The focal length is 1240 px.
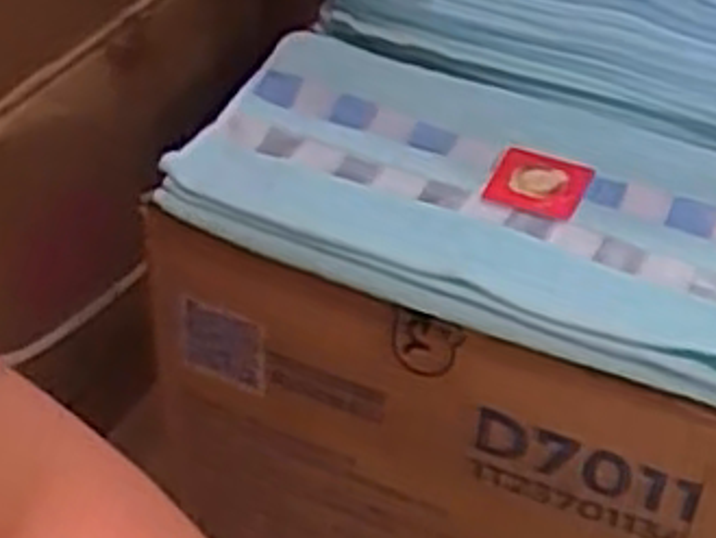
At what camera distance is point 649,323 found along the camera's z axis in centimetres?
59.7

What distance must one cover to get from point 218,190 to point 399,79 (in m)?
0.152

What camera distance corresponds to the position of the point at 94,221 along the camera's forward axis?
94.6cm

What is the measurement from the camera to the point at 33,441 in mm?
339

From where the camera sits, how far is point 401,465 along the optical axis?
70.1 centimetres

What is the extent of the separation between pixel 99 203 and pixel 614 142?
0.423 metres

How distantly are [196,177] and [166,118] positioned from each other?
1.118 ft

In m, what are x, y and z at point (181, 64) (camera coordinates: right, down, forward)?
(-0.141, -0.164, 0.992)

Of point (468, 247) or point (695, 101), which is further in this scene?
point (695, 101)

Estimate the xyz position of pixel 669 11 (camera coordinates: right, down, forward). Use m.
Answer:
(0.173, -0.143, 0.694)

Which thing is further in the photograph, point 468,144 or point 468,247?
point 468,144

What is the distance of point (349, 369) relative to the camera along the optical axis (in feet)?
2.217

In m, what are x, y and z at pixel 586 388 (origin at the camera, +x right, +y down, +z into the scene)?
(0.111, 0.058, 0.610)

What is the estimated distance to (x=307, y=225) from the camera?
64.3 centimetres

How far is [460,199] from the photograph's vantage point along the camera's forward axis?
0.665 meters

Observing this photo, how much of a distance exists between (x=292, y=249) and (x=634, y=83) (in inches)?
9.20

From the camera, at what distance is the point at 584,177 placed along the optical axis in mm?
684

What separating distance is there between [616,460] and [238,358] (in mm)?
220

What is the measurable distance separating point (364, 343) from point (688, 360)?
0.560 feet

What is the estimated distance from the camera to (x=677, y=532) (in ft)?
2.105

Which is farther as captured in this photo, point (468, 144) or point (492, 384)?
point (468, 144)
